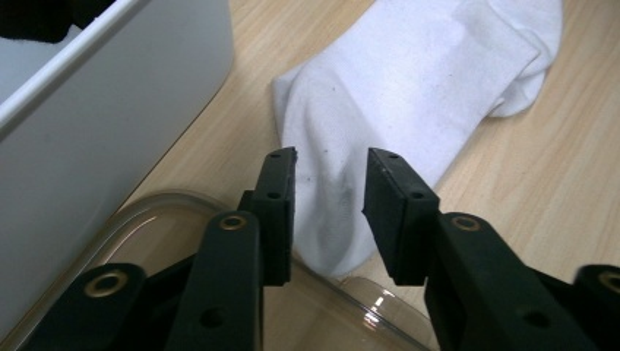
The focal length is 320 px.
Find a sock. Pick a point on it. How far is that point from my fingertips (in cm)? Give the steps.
Where the fingertips would meet: pixel (338, 181), depth ~ 11.2 cm
Sock: pixel (424, 88), depth ~ 15.2 cm
Ahead = object depth - fingertip depth = 15.2 - 11.2 = 4.0 cm
Right of the fingertips ~ 4.5 cm
Down from the fingertips ~ -4.4 cm
Total distance = sqrt(ahead**2 + right**2 + down**2) = sqrt(4.0**2 + 4.5**2 + (-4.4)**2) = 7.5 cm
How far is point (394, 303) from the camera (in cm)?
13.6
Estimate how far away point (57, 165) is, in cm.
8.9
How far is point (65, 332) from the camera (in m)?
0.049
